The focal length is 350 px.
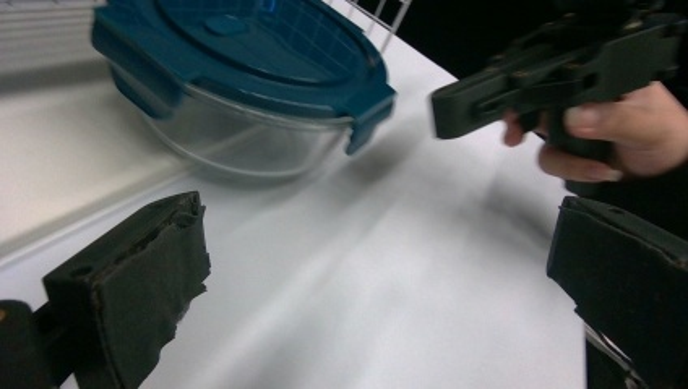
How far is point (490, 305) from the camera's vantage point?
237 millimetres

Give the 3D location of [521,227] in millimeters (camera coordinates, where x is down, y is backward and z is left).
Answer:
(30, -320, -162)

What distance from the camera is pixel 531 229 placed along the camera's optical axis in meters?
0.324

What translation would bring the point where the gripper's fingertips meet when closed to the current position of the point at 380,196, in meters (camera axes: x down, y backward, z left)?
(-0.006, -0.154, -0.018)

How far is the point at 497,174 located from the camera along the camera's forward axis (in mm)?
370

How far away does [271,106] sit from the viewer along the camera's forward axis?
6.28 inches

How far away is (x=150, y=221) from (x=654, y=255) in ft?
0.313

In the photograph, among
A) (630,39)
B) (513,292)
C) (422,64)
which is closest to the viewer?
(630,39)

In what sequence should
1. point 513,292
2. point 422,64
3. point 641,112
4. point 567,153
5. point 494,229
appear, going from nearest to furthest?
point 641,112, point 567,153, point 513,292, point 494,229, point 422,64

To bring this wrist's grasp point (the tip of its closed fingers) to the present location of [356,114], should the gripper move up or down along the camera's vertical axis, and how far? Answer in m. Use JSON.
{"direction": "up", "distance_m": 0.048}

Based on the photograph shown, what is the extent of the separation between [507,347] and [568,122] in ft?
0.458

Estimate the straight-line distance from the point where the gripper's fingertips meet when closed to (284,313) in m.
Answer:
0.090

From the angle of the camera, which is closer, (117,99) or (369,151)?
(117,99)

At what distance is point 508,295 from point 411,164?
0.132 metres

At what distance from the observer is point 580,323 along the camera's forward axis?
0.859 feet

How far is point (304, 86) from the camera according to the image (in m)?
0.176

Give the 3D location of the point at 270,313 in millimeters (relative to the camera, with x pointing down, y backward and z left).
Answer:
(58, -172, 36)

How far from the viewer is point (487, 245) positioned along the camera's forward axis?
0.281 m

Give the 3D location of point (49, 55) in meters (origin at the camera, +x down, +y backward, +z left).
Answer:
(-0.081, -0.204, 0.172)

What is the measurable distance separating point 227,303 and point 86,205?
7.8 cm

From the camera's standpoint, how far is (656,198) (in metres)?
0.227

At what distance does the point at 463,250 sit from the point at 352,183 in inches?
3.81

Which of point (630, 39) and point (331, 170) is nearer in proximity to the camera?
point (630, 39)

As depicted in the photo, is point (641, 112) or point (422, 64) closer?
point (641, 112)

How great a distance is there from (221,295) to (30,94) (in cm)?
14.5

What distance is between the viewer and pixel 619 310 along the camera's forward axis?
7.2 centimetres

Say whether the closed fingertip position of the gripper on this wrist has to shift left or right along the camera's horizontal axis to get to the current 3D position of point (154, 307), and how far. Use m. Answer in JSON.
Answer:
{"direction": "left", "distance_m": 0.044}
